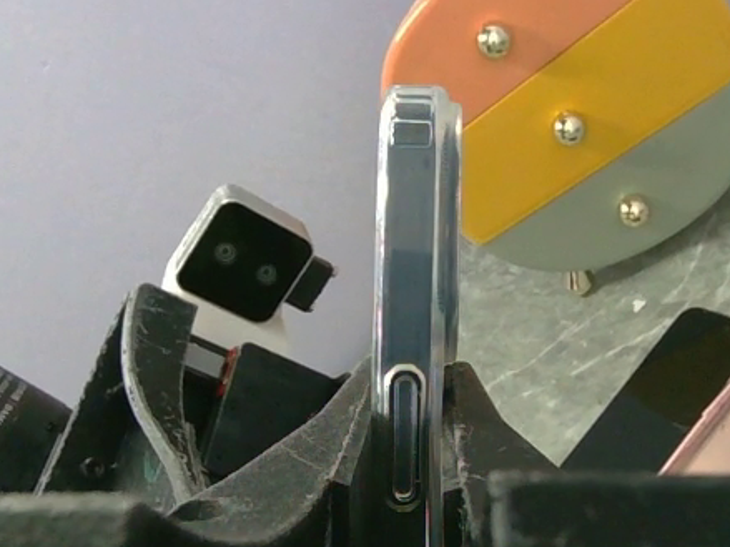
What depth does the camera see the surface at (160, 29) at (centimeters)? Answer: 70.7
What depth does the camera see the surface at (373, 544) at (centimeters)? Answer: 10.2
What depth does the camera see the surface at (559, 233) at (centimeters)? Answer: 50.8
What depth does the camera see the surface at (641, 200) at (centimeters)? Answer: 47.6
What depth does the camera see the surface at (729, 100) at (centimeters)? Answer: 42.9
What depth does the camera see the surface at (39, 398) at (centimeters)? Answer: 30.1
